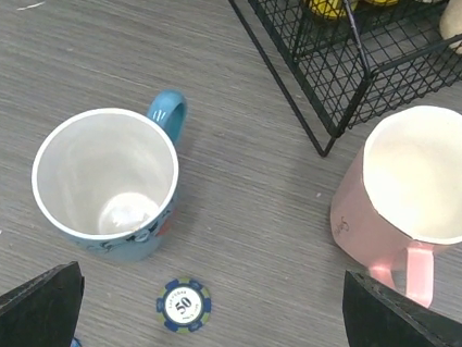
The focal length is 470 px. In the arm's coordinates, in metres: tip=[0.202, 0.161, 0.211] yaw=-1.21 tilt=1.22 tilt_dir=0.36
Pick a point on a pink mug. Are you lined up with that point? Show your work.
Pink mug: at (419, 196)
Going straight down, the gripper lands at: (217, 344)
Gap right in the picture ≈ 0.130 m
Gap up in the picture ≈ 0.086 m
Picture right, in the arm's axes = (cos(yaw), sin(yaw)) = (cos(-1.21), sin(-1.21)) = (0.353, -0.936)
Picture up, in the arm's axes = (-sin(yaw), cos(yaw)) = (0.936, 0.353)
Move = gap right · picture right + gap up · picture up = 0.130 · (0.353, -0.936) + 0.086 · (0.936, 0.353) = (0.126, -0.091) m
New position = tip + move = (0.202, 0.161) + (0.126, -0.091) = (0.328, 0.070) m
Distance to move = √(0.126² + (-0.091)²) = 0.155 m
Lined up (within 0.02 m)? 0.155 ≥ 0.02, so no
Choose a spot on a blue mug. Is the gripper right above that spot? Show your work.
Blue mug: at (105, 161)
Going straight down, the gripper lands at: (217, 344)
Gap right in the picture ≈ -0.075 m
Gap up in the picture ≈ 0.116 m
Picture right, in the arm's axes = (cos(yaw), sin(yaw)) = (cos(-1.21), sin(-1.21)) = (0.353, -0.936)
Picture up, in the arm's axes = (-sin(yaw), cos(yaw)) = (0.936, 0.353)
Move = gap right · picture right + gap up · picture up = -0.075 · (0.353, -0.936) + 0.116 · (0.936, 0.353) = (0.082, 0.111) m
New position = tip + move = (0.202, 0.161) + (0.082, 0.111) = (0.284, 0.272) m
Distance to move = √(0.082² + 0.111²) = 0.138 m
Lined up (within 0.02 m)? 0.138 ≥ 0.02, so no
